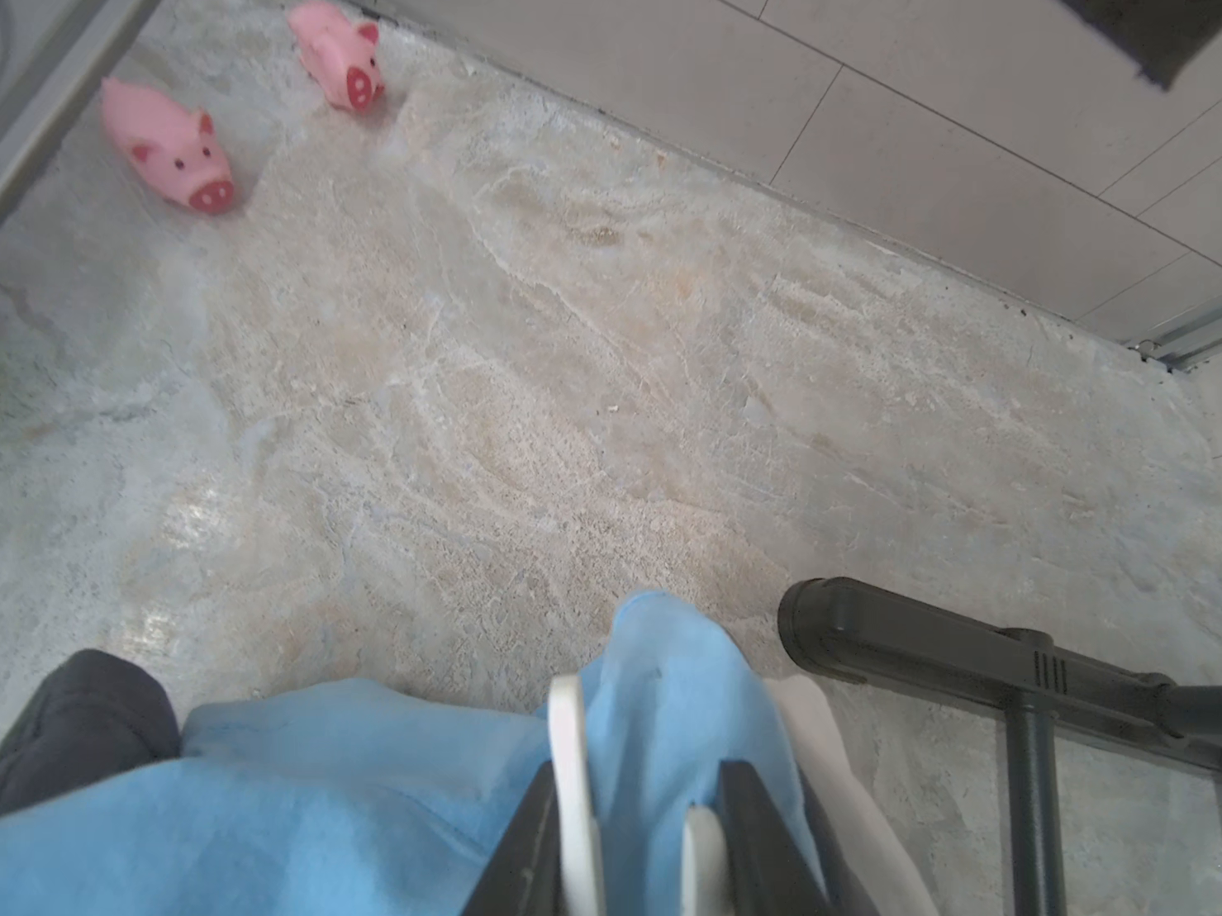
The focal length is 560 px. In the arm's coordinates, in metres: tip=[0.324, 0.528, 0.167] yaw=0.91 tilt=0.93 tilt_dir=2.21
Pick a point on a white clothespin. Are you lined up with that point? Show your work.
White clothespin: at (575, 766)
Going straight down, the gripper lands at: (647, 786)
Gap right in the image: about -0.017 m
Gap up in the image: about 0.004 m
Image right, in the arm's axes = (cos(yaw), sin(yaw)) = (cos(0.91), sin(0.91)) = (0.614, 0.790)
Image up, in the arm's axes = (-sin(yaw), cos(yaw)) = (-0.790, 0.614)
Move = gap right * image right + gap up * image up = -0.017 * (0.614, 0.790) + 0.004 * (-0.790, 0.614) = (-0.014, -0.011) m
New position = tip + move = (0.324, 0.528) + (-0.014, -0.011) = (0.310, 0.517) m
Length of the move = sqrt((-0.014)^2 + (-0.011)^2) = 0.018 m
Lined up (within 0.02 m)? 0.018 < 0.02, so yes
